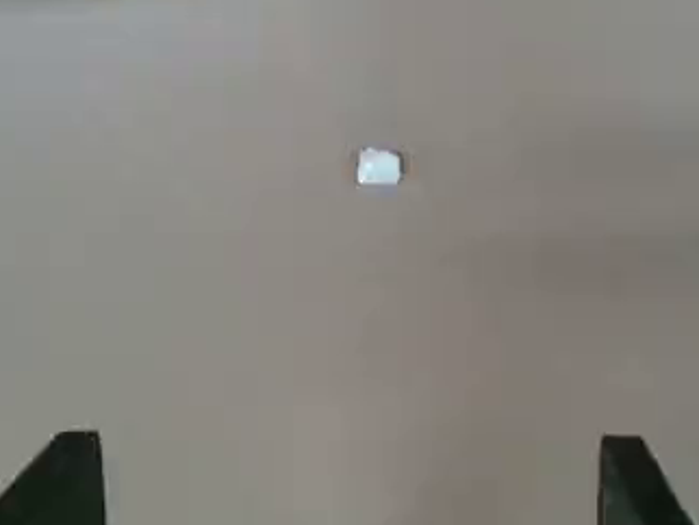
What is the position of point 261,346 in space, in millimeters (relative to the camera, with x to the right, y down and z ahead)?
(-69, 65, 687)

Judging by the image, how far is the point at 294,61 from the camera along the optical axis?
0.63 metres

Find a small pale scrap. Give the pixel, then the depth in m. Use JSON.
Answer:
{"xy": [380, 168], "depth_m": 0.635}

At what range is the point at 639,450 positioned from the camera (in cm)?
13.3

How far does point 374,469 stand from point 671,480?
0.25 metres

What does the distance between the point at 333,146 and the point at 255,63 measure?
86mm

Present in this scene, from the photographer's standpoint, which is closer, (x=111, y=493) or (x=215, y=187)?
(x=215, y=187)

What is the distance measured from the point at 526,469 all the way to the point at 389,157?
28.2cm

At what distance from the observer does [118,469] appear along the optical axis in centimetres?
72.0

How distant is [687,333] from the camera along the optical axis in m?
0.67

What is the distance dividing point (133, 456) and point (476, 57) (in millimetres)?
424

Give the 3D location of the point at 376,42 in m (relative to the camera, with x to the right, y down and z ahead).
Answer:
(0.021, -0.166, 0.621)

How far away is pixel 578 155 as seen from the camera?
63.5cm

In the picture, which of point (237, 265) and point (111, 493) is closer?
point (237, 265)

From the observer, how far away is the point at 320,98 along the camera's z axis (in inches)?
24.94

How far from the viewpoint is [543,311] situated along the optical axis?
667mm

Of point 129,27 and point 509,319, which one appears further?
point 509,319

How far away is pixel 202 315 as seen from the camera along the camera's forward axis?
2.240ft
